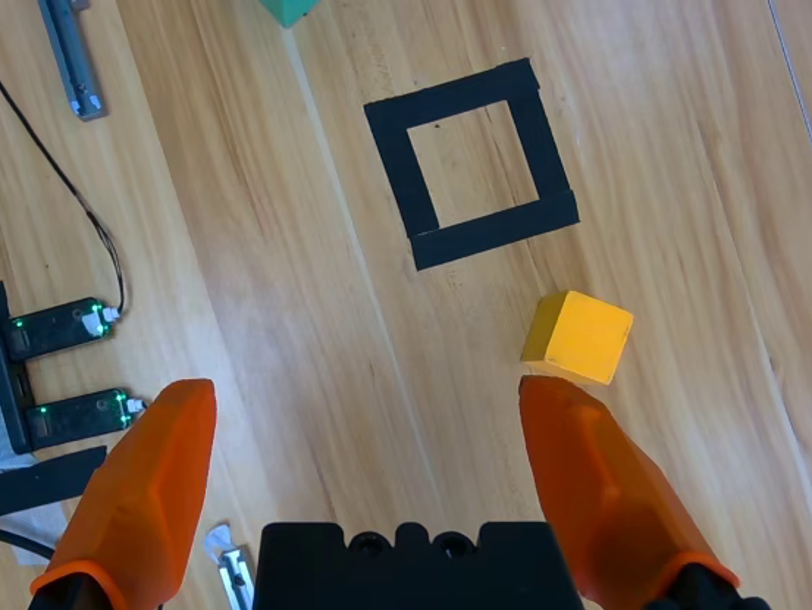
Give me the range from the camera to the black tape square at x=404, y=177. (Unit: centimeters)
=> I'd estimate 33.6 cm.
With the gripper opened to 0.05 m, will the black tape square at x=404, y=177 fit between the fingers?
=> No
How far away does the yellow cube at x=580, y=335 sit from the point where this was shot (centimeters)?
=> Maybe 30.1 cm.
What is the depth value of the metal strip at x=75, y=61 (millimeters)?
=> It's roughly 314 mm from the lens.
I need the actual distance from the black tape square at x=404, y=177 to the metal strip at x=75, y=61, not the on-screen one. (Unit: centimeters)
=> Somewhere around 19.3 cm.
